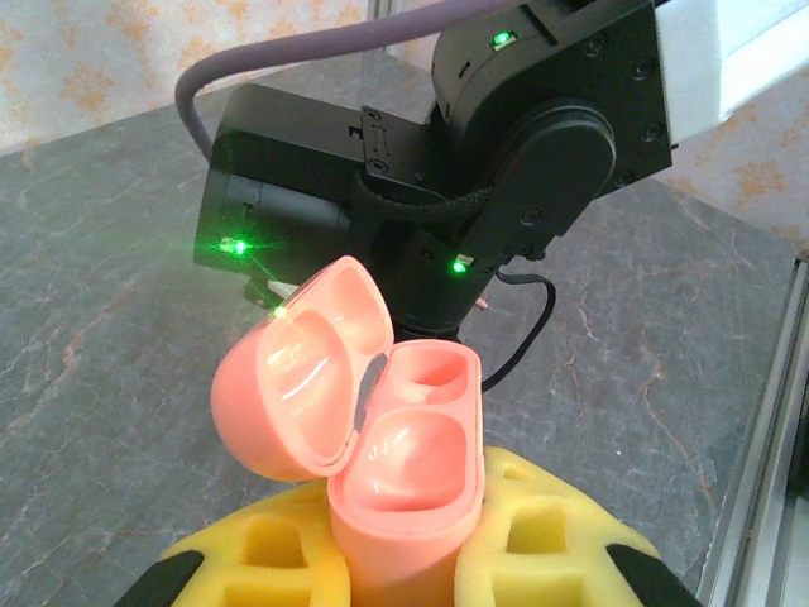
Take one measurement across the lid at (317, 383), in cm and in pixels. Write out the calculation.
Real size ≈ 2.0 cm
Edge pixels: (262, 320), (353, 424)
Apparent size = sqrt((353 - 262)^2 + (424 - 320)^2) = 138 px
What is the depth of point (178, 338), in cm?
38.3
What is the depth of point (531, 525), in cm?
7.1
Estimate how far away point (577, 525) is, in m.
0.07
